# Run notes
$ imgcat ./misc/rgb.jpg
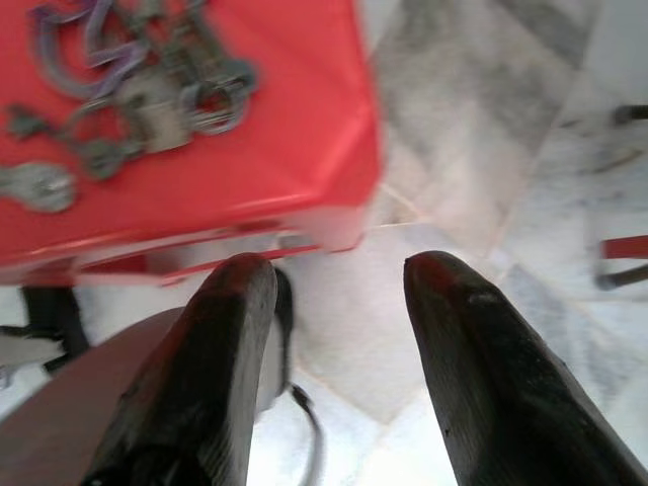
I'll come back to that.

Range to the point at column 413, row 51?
Somewhere near 25.5 inches.

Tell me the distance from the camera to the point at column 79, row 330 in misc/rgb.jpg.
It's 24.7 inches away.

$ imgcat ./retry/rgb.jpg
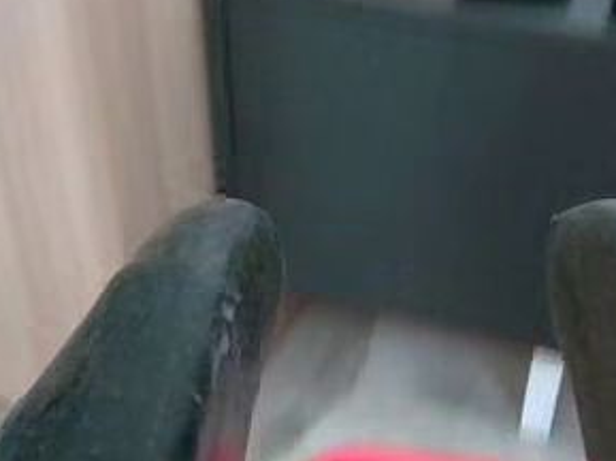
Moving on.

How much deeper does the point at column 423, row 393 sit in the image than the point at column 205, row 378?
It's 42.9 inches deeper.

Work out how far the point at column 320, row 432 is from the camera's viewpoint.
It's roughly 43.2 inches from the lens.

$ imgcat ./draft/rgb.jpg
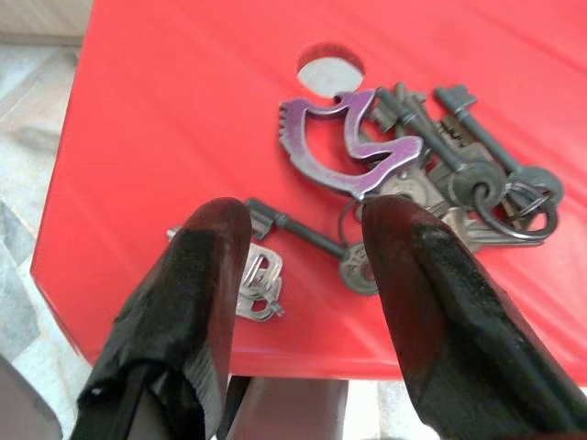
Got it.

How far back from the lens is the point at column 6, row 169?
I'd estimate 29.6 inches.

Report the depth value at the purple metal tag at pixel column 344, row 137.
The depth is 6.1 inches.

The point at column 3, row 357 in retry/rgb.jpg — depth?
Depth: 37.4 inches.

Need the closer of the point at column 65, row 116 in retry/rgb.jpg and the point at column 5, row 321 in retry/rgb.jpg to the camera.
The point at column 65, row 116 in retry/rgb.jpg sits closer.

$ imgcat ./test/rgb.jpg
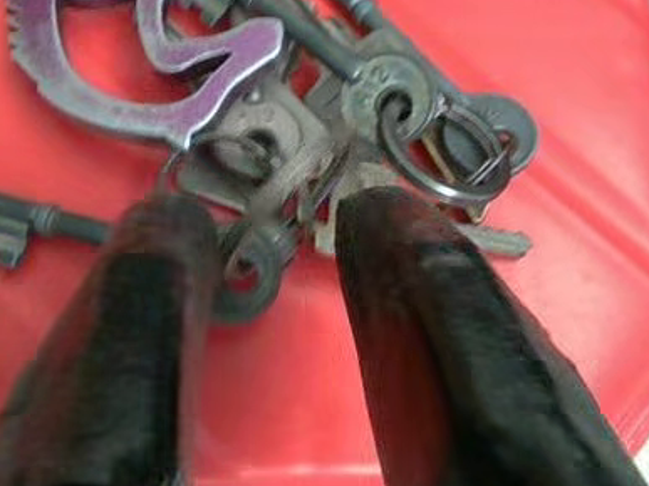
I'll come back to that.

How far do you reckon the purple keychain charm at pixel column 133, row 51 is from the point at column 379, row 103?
~2.1 inches

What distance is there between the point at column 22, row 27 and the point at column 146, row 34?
1.0 inches or so.

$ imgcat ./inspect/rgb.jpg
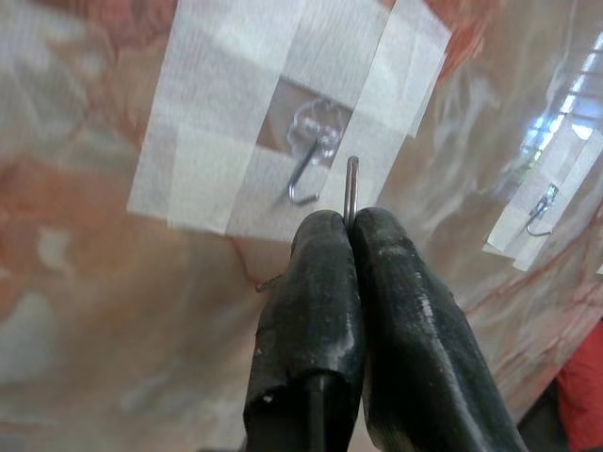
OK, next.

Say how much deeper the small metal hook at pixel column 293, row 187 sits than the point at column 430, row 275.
My estimate is 3.1 inches.

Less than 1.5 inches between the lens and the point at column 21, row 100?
no

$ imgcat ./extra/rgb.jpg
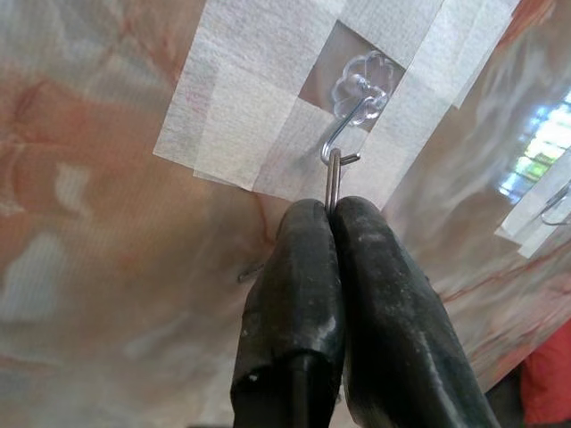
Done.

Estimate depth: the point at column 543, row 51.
5.9 inches, roughly.

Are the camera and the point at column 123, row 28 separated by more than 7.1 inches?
no

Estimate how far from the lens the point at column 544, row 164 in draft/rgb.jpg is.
Its depth is about 5.4 inches.

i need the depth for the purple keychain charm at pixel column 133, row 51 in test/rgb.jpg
5.4 inches from the camera.

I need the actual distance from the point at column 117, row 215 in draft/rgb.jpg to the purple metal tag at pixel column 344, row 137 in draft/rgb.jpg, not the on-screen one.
Roughly 3.8 inches.

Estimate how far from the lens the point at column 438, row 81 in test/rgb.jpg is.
Roughly 5.5 inches.

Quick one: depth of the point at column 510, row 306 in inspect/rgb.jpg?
Estimated at 14.0 inches.

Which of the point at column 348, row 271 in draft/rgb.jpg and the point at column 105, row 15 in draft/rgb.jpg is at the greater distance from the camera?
I'd go with the point at column 105, row 15 in draft/rgb.jpg.

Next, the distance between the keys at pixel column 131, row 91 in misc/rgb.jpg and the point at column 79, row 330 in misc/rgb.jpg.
Estimated: 22.2 inches.

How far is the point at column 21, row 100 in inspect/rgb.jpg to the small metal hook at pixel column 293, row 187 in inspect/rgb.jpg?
~3.4 inches

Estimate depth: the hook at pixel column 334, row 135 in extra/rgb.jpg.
Looks like 4.9 inches.

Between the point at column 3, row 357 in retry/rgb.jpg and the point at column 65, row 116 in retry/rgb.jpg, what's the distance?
Around 13.5 inches, point to point.

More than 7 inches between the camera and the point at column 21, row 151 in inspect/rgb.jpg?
no

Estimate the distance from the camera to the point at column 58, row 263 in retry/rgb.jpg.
It's about 32.9 inches away.

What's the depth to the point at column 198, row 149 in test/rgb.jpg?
Estimated at 5.0 inches.

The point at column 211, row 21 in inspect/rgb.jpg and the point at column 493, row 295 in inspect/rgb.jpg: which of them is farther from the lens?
The farther one is the point at column 493, row 295 in inspect/rgb.jpg.

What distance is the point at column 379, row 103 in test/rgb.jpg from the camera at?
Close to 5.3 inches.

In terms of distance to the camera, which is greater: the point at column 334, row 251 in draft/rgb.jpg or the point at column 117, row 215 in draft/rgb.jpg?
It's the point at column 117, row 215 in draft/rgb.jpg.

